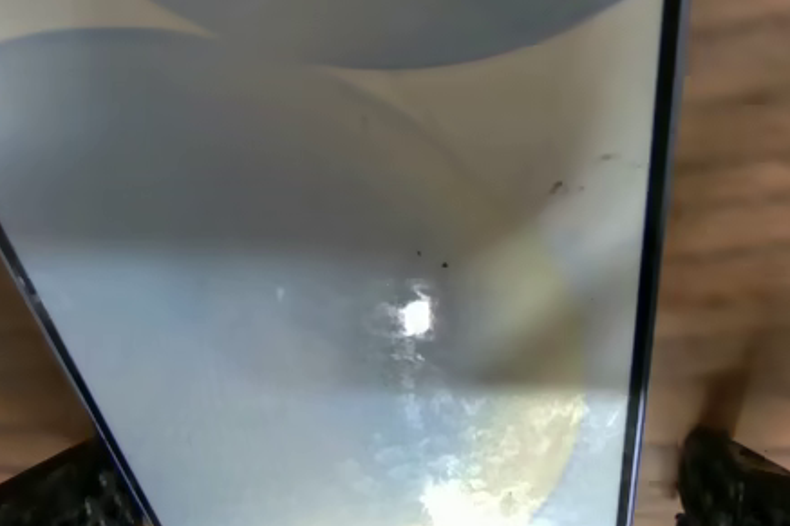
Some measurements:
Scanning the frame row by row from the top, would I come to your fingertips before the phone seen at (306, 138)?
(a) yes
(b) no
b
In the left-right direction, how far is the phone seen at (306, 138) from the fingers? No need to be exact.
0.01 meters to the left.
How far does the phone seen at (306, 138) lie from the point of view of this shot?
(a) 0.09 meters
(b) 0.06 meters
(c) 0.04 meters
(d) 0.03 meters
b
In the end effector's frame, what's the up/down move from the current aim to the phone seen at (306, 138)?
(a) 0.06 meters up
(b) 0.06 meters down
a
